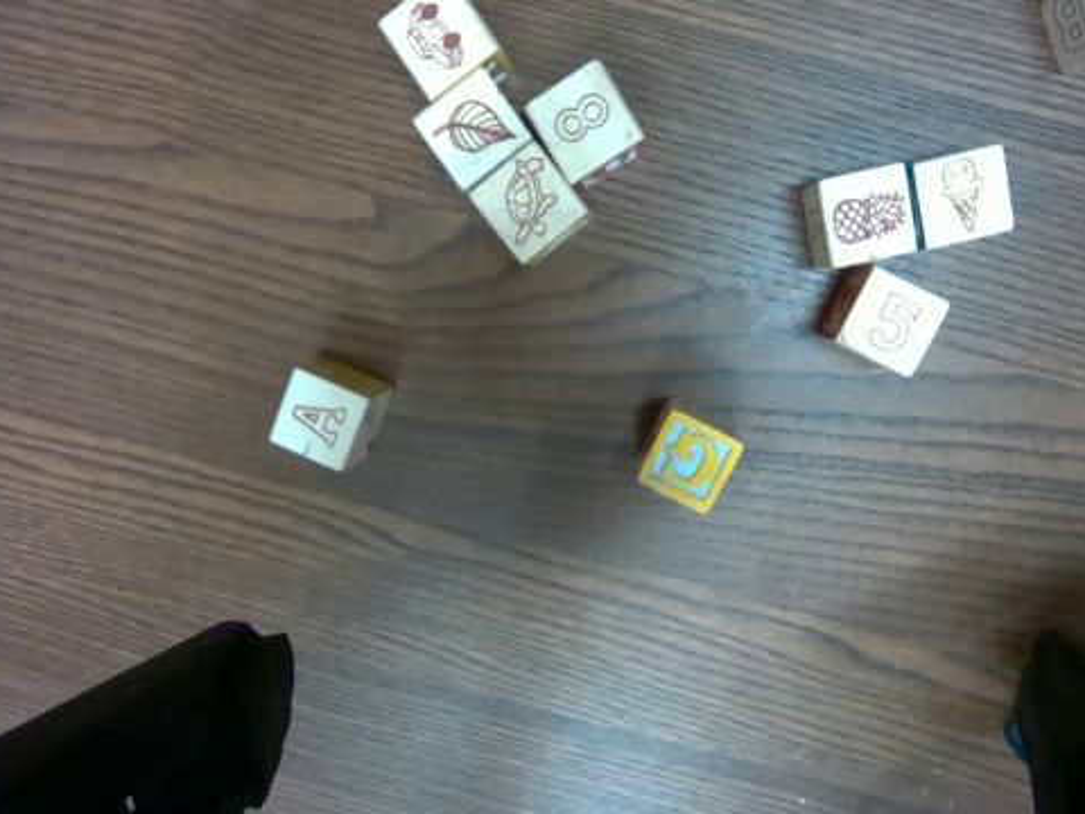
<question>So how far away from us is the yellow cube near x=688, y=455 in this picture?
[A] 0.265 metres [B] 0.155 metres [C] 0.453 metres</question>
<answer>[A]</answer>
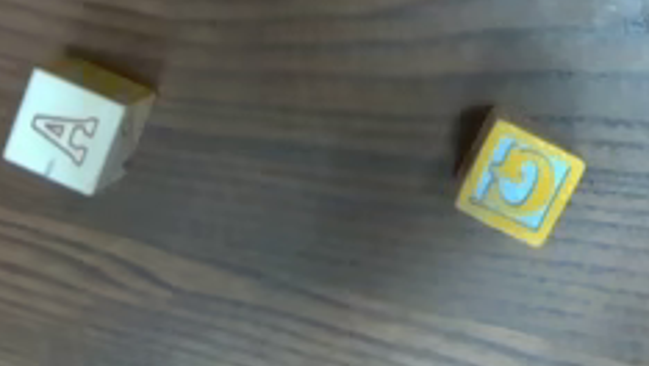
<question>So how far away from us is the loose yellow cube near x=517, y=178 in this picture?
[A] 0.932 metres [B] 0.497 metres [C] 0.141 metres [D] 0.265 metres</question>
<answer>[D]</answer>
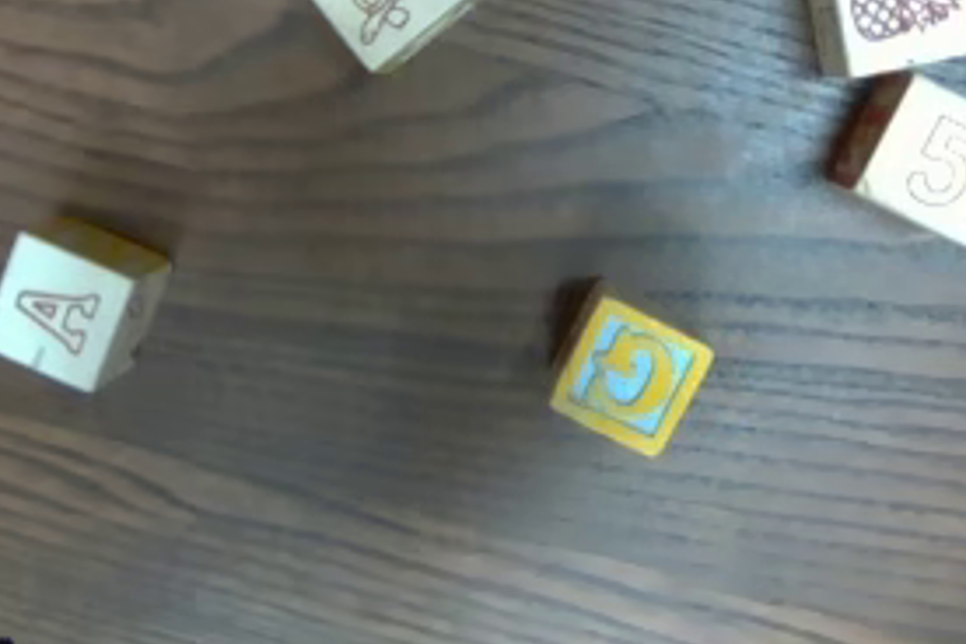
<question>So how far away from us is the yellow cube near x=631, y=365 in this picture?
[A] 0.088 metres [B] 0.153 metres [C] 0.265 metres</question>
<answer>[C]</answer>
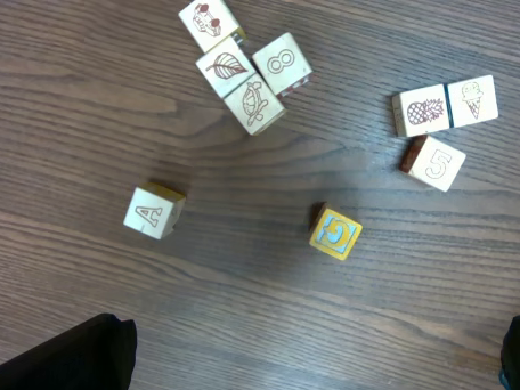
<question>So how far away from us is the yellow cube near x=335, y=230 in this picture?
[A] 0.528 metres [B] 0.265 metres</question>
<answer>[B]</answer>
